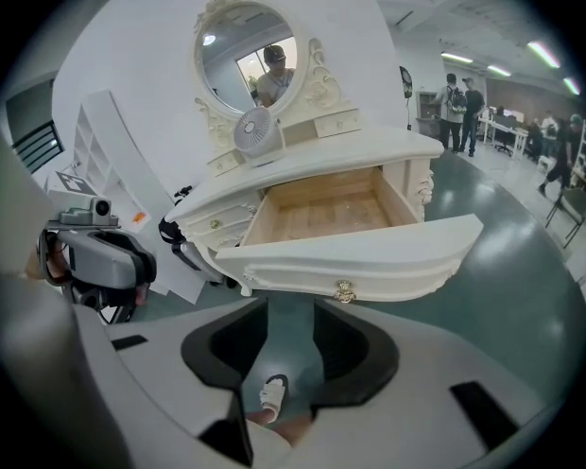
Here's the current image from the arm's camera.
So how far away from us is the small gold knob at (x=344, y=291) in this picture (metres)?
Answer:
0.175 metres.
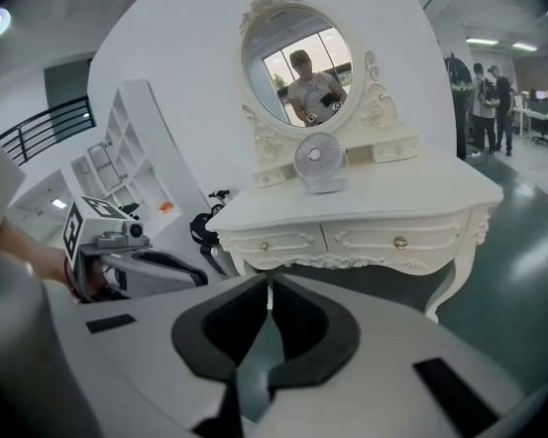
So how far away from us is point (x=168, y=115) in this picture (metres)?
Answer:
0.843 metres.
